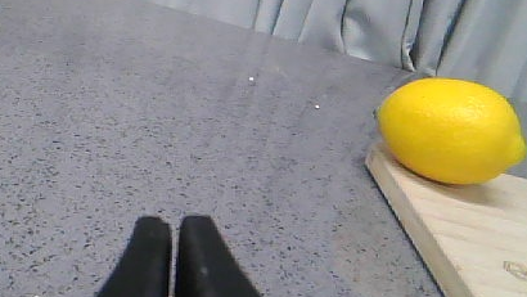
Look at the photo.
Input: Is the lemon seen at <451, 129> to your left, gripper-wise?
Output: no
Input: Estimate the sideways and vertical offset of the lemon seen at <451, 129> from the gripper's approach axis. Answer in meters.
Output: The alignment correction needed for the lemon seen at <451, 129> in the gripper's own frame is 0.169 meters to the right and 0.089 meters down.
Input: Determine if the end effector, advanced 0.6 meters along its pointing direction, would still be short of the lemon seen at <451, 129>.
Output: no
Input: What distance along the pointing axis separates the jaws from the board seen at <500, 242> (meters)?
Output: Along the gripper's pointing direction, the board seen at <500, 242> lies ahead of the fingertips by 0.201 meters.
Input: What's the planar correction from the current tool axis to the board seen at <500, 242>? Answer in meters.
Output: To line the gripper up with the board seen at <500, 242> in its own frame, it should move 0.183 meters to the right and 0.136 meters down.
